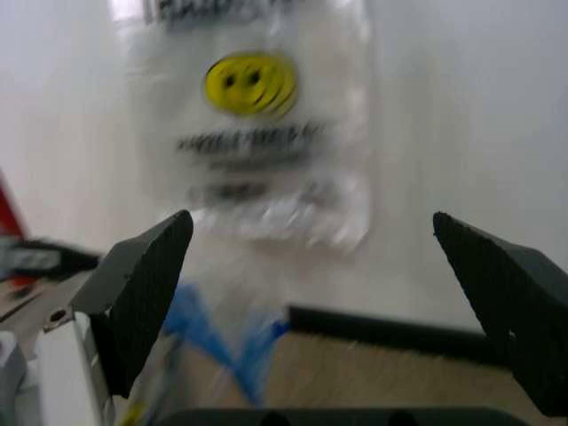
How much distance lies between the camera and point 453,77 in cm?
35.1

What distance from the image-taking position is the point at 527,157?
355 millimetres

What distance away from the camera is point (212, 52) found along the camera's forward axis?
0.381 metres

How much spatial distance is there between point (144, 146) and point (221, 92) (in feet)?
0.454

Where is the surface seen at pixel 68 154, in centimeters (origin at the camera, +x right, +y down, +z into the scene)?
(-46.9, -9.8, 62.7)

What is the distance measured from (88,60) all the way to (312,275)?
50.5 cm

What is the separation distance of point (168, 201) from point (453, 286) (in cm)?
45.6

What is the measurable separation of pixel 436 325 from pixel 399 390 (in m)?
0.100

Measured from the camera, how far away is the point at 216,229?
0.459 m

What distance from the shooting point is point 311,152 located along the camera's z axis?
1.322 feet

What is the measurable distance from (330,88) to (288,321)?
357 mm

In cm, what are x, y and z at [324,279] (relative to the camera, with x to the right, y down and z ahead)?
(7.6, 8.7, 51.8)

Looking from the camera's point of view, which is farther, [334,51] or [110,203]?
[110,203]

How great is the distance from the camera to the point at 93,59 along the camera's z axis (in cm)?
51.7

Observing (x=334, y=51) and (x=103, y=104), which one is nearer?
(x=334, y=51)

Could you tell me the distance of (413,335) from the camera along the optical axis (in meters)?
0.494

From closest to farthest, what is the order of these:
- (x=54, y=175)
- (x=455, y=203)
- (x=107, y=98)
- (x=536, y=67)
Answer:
(x=536, y=67) < (x=455, y=203) < (x=107, y=98) < (x=54, y=175)

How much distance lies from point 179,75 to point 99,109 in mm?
265

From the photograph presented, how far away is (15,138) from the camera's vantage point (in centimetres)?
67.1

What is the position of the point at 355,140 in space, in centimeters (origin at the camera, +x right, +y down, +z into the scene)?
(8.9, -6.7, 35.1)

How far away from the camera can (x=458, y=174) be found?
0.386 metres

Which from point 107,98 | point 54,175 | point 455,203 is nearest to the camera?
point 455,203

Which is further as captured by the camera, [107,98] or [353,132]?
[107,98]
